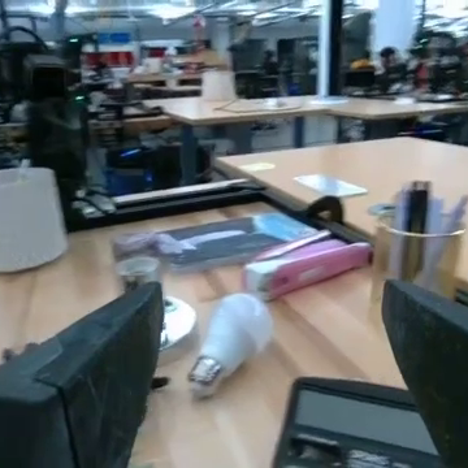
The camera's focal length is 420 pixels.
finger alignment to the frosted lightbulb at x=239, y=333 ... 0.8 cm left; 13.9 cm down
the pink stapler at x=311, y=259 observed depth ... 47.8 cm
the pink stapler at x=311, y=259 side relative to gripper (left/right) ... right
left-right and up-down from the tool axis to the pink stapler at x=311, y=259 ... 7.4 cm right; 14.1 cm down
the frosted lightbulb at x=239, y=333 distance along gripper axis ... 19.3 cm
